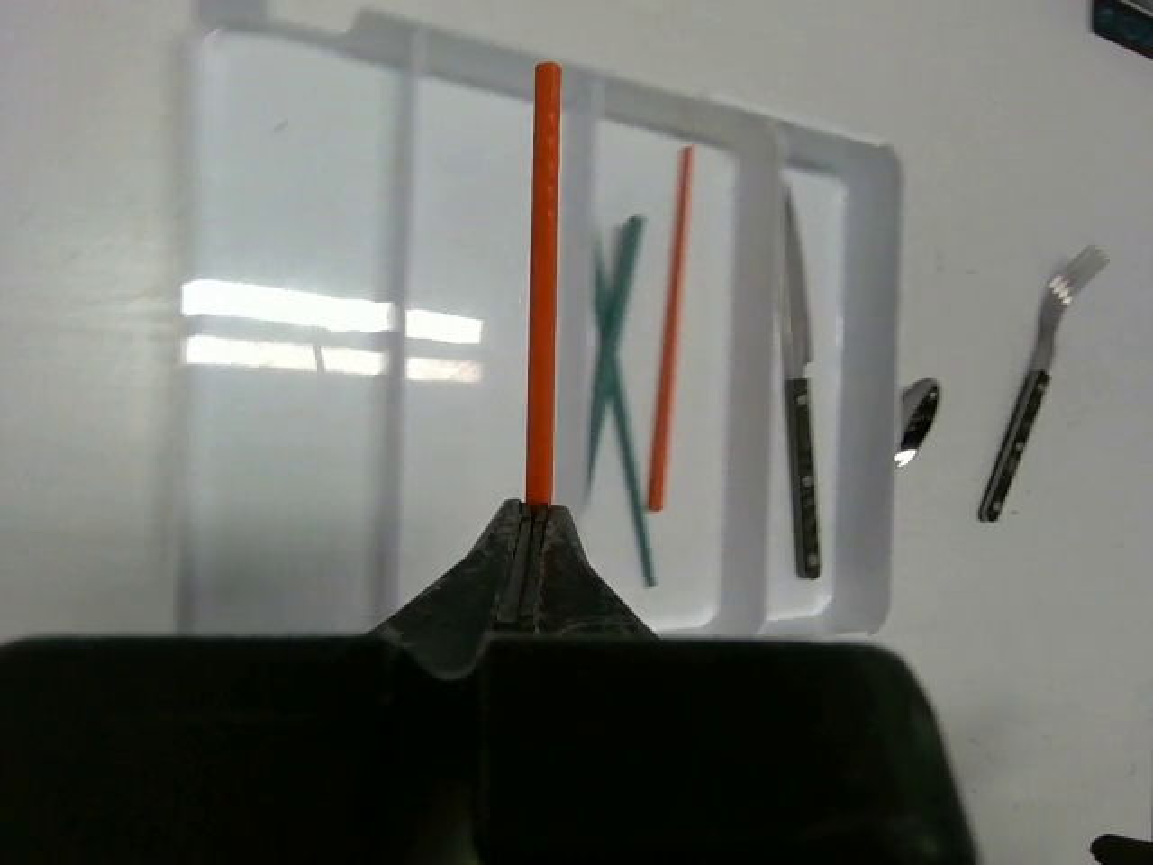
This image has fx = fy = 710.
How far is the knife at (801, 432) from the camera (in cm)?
40.1
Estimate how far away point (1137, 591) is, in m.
0.56
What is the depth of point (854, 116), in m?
0.42
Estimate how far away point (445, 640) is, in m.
0.08
